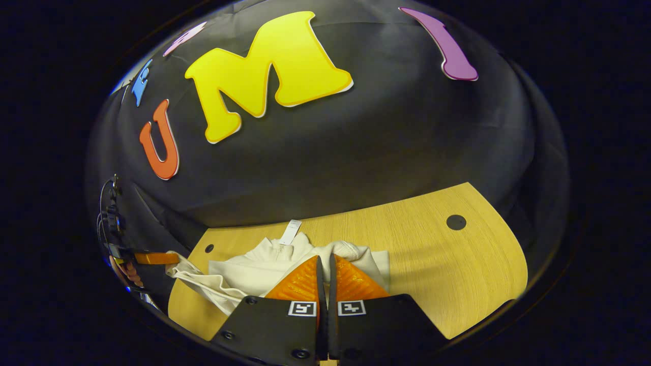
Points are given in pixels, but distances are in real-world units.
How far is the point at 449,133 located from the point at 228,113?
529mm

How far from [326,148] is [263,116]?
16.1 centimetres

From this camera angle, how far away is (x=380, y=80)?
9.33 inches

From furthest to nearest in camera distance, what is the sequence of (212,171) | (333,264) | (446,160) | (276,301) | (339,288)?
(212,171) → (446,160) → (333,264) → (339,288) → (276,301)

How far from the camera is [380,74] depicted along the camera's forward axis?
0.230 meters

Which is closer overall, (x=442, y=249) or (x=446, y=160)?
(x=442, y=249)

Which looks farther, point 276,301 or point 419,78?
point 419,78

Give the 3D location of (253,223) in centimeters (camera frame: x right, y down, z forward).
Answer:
(-27.5, 15.4, 55.4)

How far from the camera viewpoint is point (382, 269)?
277mm

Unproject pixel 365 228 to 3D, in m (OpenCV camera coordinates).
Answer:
(0.104, 0.122, 0.404)

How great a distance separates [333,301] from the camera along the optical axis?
0.072 m

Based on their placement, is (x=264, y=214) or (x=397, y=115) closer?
(x=397, y=115)

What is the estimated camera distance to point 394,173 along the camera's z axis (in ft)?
1.243

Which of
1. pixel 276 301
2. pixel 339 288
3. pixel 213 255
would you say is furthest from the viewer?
pixel 213 255

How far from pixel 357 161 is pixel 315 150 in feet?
0.321

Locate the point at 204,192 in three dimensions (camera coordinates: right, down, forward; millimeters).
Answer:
(-414, 20, 441)

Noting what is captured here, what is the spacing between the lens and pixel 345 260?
127 mm

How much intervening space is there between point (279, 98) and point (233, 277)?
495mm

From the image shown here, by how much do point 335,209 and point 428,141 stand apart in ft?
1.091

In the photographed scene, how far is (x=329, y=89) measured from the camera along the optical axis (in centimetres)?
25.9

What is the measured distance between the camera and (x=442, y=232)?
29.7 cm

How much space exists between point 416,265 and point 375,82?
422 mm

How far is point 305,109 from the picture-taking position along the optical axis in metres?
0.287
